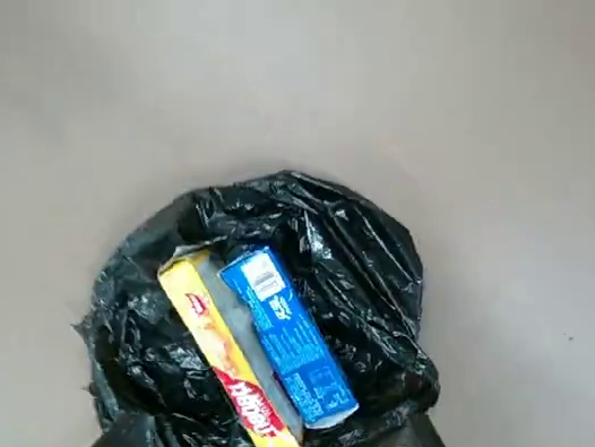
(1) How far do I need to slide sideways to line up with the yellow pack seen at (x=180, y=276), in cm?
Solution: 9.5 centimetres left
(2) Please give the horizontal and the vertical move that line up the jaws with the black bag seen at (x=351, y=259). Report lengths in cm.
Solution: 4.9 centimetres right, 3.6 centimetres up
(3) Looking at this photo, what's the depth of the blue pack seen at (x=301, y=357), in cm?
Solution: roughly 40.7 centimetres
(4) What distance along the pointing axis separates the jaws from the yellow pack seen at (x=180, y=276), in cm?
Solution: roughly 21.0 centimetres
